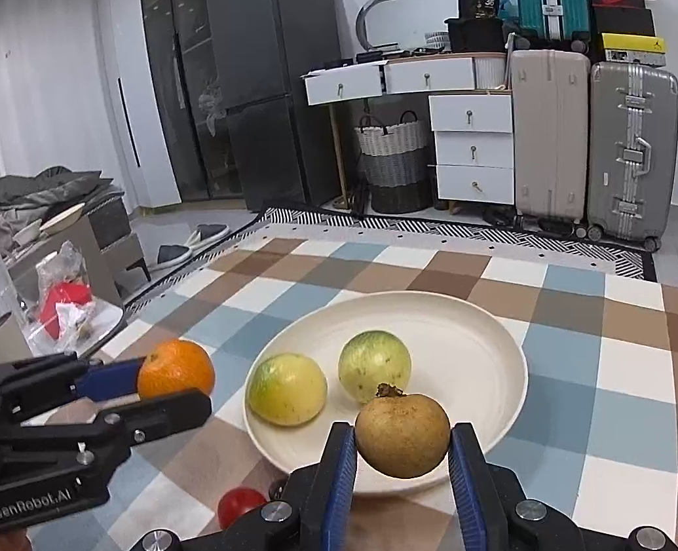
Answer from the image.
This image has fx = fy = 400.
How far does the camera sit from the spot at (264, 407)? Measure in m. Use a full sentence.
=> Along the camera's viewing axis, the spot at (264, 407) is 0.260 metres out.
Which is further off, the spot at (256, 107) or the spot at (263, 493)? Use a full sentence.
=> Of the spot at (256, 107) and the spot at (263, 493), the more distant from the viewpoint is the spot at (256, 107).
I want the one farther from the camera, the spot at (383, 208) or the spot at (323, 382). Use a full sentence.
=> Between the spot at (323, 382) and the spot at (383, 208), the one that lies farther from the camera is the spot at (383, 208).
If I'm looking through this camera, how far away is the spot at (222, 149)? Measure in m. Use a full sentence.
=> In camera coordinates, the spot at (222, 149) has a depth of 2.941 metres.
Tell me the distance from the viewpoint to the spot at (285, 286). Measure in m. Use a full sentence.
=> Measured from the camera, the spot at (285, 286) is 0.486 metres away.
What distance separates the spot at (285, 286) from the spot at (383, 208)? Measure in m. Use a full sentence.
=> The Euclidean distance from the spot at (285, 286) to the spot at (383, 208) measures 1.891 metres.
